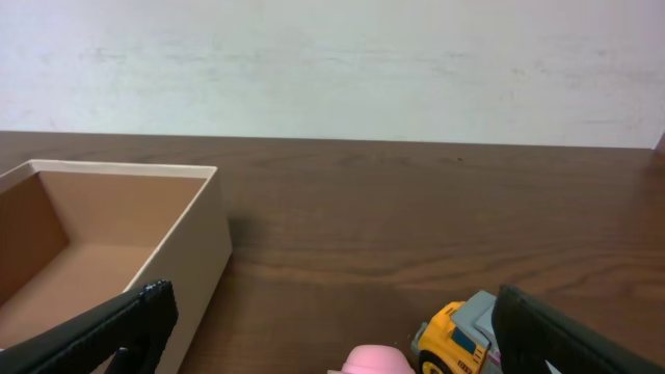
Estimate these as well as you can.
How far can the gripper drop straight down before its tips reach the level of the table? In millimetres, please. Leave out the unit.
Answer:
171
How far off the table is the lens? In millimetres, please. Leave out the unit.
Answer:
250
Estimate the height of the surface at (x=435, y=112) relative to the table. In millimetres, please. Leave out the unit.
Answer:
60
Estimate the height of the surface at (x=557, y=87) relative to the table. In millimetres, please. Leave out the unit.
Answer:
109
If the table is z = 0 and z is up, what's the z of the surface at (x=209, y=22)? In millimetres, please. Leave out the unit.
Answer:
192
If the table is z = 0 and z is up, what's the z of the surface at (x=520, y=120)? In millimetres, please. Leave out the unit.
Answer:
52
